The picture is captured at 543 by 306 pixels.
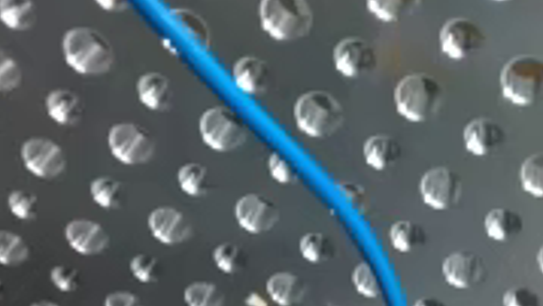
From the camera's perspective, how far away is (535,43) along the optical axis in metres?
0.157

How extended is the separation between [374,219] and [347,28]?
1.61 inches

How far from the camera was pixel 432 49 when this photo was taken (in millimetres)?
163

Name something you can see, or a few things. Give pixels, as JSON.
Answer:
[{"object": "blue cable", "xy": [225, 98]}]

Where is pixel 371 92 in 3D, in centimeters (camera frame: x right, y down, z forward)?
(1.9, -1.1, 17.1)

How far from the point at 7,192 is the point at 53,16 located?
4.5 centimetres

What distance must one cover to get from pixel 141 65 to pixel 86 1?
0.57 inches

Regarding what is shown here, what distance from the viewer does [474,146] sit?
0.171 metres

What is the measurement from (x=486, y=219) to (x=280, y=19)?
5.6 centimetres

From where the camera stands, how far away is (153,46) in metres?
0.178

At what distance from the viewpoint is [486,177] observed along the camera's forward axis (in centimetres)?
17.3

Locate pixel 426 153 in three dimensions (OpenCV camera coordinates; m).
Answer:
(0.029, 0.000, 0.174)

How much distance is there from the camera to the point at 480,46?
16.0cm

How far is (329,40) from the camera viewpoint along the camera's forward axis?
6.60 inches

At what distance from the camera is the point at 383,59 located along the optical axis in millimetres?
166

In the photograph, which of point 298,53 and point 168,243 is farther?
point 168,243

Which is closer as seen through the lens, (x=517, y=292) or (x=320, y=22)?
(x=320, y=22)
